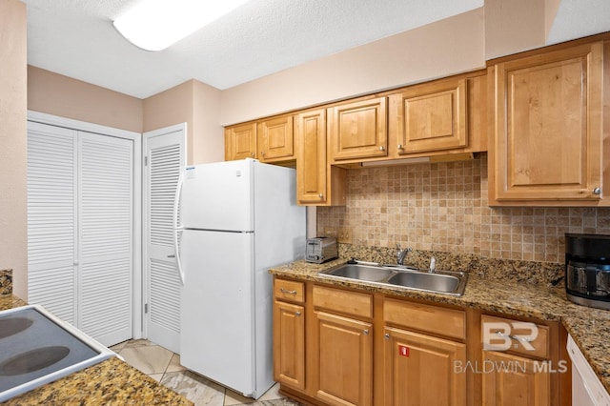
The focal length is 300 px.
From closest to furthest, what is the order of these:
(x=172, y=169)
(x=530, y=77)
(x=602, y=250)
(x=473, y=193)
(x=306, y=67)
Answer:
(x=602, y=250) < (x=530, y=77) < (x=473, y=193) < (x=306, y=67) < (x=172, y=169)

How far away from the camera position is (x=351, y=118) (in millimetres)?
2109

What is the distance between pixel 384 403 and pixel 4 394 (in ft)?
5.49

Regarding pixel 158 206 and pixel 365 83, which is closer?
pixel 365 83

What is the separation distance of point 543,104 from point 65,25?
272 centimetres

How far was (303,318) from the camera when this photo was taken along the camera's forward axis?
2.00 meters

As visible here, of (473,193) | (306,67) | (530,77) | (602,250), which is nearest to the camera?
(602,250)

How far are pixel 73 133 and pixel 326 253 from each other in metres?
2.38

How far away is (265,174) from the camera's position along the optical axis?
7.16 feet

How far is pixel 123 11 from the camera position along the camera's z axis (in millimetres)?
1708

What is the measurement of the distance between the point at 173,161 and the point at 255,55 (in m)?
1.22

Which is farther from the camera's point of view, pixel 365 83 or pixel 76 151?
pixel 76 151

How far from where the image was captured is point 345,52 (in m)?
2.15

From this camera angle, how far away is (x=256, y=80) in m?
2.61

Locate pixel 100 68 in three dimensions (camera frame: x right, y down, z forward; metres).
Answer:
(-1.61, -1.06, 2.38)

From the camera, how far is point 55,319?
1.14m

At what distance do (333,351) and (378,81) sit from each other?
176 cm

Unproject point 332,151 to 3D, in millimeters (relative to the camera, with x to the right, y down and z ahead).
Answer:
(197, -377, 2193)

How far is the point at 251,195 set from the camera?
6.74ft

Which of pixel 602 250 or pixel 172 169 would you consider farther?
pixel 172 169

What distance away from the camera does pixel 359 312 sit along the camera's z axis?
177 cm

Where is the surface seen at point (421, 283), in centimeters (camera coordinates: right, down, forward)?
(78, 54, 202)

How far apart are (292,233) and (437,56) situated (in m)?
1.58
